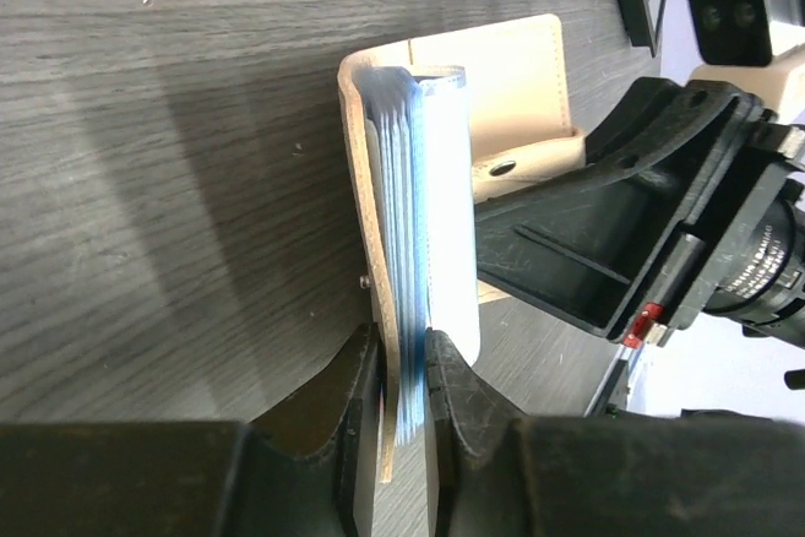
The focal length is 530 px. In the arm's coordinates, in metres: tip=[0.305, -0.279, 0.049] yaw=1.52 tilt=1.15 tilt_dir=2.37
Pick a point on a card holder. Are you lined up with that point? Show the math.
Card holder: at (525, 139)
Where the gripper would land if lowered vertically: (305, 322)
Error right in the picture: about 0.073 m
Error up in the picture: about 0.062 m
Picture right, in the arm's axes = (cos(yaw), sin(yaw)) = (cos(1.52), sin(1.52)) = (0.051, 0.999)
Picture up, in the arm's axes = (-sin(yaw), cos(yaw)) = (-0.999, 0.051)
Move = error right * picture right + error up * picture up = 0.073 * (0.051, 0.999) + 0.062 * (-0.999, 0.051) = (-0.058, 0.076) m
Target = tip + move = (0.305, -0.279) + (-0.058, 0.076) = (0.247, -0.203) m
Length of the move = sqrt((-0.058)^2 + 0.076^2) = 0.096 m
Lined up (within 0.02 m)? 0.096 >= 0.02, so no
